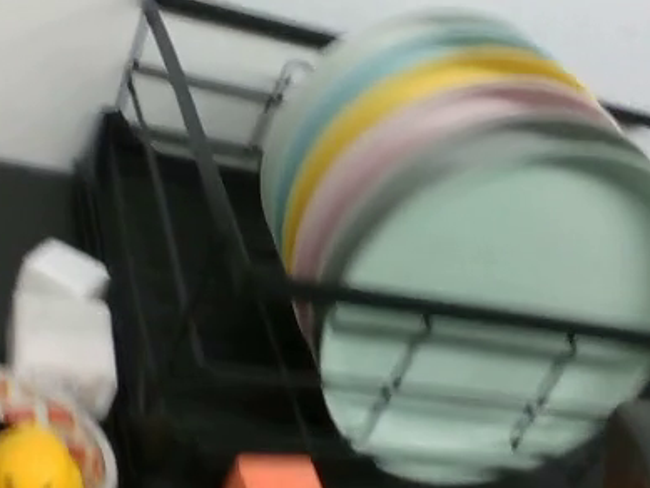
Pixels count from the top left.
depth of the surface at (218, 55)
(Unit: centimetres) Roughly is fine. 66 cm
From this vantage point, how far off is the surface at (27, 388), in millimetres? 439 mm
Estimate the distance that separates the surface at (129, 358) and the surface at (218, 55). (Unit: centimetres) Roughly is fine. 26 cm
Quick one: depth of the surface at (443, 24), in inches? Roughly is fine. 21 in
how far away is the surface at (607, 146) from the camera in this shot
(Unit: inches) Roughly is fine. 19 in
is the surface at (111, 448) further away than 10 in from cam yes
